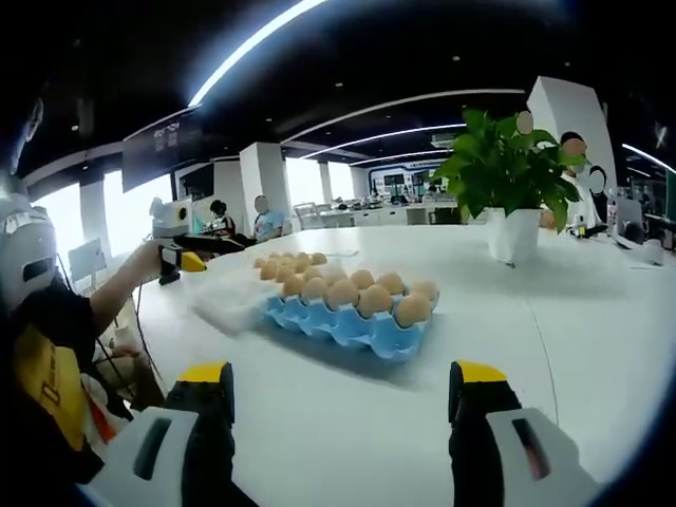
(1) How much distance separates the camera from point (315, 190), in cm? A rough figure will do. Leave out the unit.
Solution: 551
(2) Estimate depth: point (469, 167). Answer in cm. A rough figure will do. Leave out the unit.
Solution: 38
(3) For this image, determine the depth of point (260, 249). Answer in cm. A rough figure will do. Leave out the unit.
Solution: 101
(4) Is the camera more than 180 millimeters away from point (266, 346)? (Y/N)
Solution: Y
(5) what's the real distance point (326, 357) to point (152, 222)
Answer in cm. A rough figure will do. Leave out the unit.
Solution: 38
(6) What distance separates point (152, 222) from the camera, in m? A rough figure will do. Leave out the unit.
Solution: 0.30
